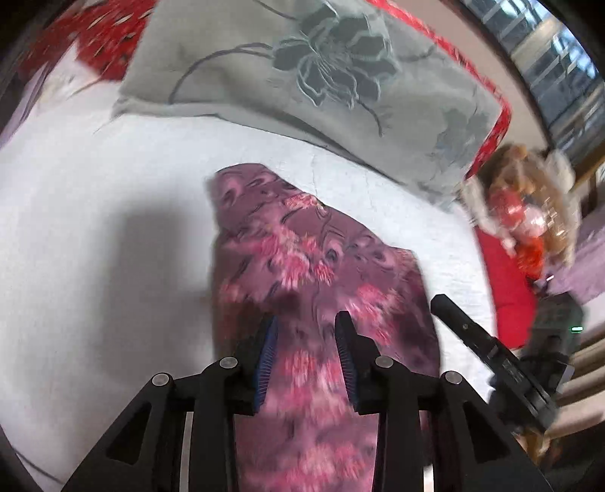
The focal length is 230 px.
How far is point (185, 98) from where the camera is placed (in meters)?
0.232

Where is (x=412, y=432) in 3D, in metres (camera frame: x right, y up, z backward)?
(0.030, -0.049, -0.046)

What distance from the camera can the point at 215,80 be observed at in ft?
0.742

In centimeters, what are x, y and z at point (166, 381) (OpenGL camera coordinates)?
(-5.0, -4.6, -6.5)

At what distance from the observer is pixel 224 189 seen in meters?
0.225

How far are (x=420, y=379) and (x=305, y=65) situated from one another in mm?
363

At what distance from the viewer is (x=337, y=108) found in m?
0.312

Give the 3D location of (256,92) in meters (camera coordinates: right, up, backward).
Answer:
(-0.065, 0.223, -0.259)

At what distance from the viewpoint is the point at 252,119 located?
11.55 inches

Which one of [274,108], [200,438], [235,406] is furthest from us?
[274,108]

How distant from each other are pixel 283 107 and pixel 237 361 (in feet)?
1.079

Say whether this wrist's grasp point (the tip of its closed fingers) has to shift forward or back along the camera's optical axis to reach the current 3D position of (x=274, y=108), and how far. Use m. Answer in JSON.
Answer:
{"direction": "forward", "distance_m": 0.158}

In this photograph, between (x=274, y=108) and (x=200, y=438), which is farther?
(x=274, y=108)

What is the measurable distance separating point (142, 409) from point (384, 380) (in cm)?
8.5

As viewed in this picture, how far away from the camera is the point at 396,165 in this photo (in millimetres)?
418

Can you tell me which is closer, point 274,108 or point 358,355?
point 358,355

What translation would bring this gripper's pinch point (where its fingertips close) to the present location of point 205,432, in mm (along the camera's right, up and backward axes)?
(-27, -14, 84)

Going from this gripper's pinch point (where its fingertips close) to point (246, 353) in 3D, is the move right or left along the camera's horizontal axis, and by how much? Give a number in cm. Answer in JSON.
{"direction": "left", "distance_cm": 2.3}

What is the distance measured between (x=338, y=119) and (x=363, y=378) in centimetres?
36.3

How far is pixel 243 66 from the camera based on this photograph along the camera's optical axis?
22.2 cm

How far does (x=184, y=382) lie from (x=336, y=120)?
1.243ft

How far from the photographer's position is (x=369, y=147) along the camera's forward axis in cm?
37.6

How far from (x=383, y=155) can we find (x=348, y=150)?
7.7 centimetres

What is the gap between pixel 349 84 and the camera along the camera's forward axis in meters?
0.284

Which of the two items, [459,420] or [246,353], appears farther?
[246,353]

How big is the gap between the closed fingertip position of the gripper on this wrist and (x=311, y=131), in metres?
0.310

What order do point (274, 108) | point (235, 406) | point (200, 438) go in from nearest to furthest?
1. point (200, 438)
2. point (235, 406)
3. point (274, 108)
